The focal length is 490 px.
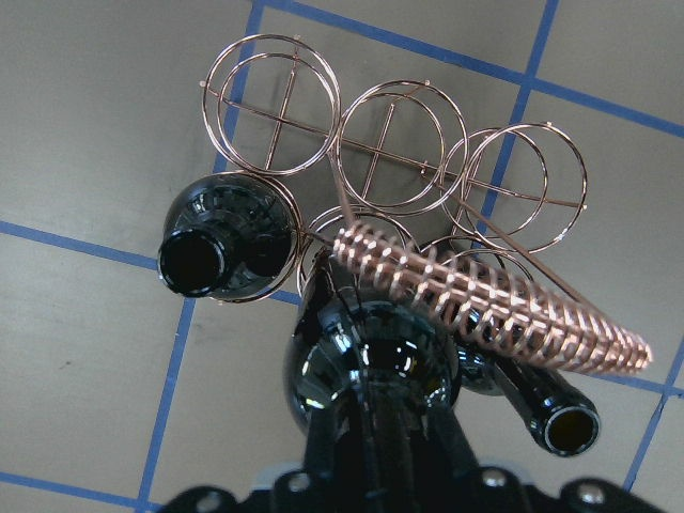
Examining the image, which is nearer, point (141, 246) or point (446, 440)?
point (446, 440)

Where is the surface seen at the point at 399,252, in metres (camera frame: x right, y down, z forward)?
(0.013, 0.000, 0.125)

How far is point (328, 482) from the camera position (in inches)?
4.59

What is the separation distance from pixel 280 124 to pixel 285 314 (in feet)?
0.55

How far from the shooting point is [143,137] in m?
0.41

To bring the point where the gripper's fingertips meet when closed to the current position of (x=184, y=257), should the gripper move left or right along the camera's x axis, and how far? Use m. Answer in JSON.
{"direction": "left", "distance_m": 0.071}

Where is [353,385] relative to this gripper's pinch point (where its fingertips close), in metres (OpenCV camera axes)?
(-0.009, -0.016, 0.005)

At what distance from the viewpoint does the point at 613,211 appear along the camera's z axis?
1.490 feet

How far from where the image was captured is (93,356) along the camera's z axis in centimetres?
44.7

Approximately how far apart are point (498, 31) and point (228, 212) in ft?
1.00

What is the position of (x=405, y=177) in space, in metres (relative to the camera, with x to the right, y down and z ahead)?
(0.050, -0.066, 0.436)

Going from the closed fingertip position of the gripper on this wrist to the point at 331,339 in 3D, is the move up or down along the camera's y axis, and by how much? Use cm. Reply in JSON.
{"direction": "up", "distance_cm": 2.8}

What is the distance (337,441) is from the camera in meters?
0.14

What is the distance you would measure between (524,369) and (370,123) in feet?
0.85

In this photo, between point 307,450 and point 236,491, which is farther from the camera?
point 236,491

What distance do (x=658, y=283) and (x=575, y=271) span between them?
0.280 ft

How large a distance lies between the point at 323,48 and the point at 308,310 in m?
0.28

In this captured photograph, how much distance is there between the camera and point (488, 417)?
0.49 m

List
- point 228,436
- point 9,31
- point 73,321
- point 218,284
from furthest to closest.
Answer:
point 228,436 → point 73,321 → point 9,31 → point 218,284

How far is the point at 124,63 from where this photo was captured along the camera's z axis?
0.40 m

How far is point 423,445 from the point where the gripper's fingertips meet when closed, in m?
0.03

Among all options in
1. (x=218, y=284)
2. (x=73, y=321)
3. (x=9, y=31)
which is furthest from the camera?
(x=73, y=321)

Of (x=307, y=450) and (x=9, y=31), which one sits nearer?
(x=307, y=450)

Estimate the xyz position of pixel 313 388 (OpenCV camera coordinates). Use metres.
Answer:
(-0.013, 0.049, 0.180)

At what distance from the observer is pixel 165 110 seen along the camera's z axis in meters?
0.41

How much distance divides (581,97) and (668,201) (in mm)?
130

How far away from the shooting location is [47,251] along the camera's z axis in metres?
0.43
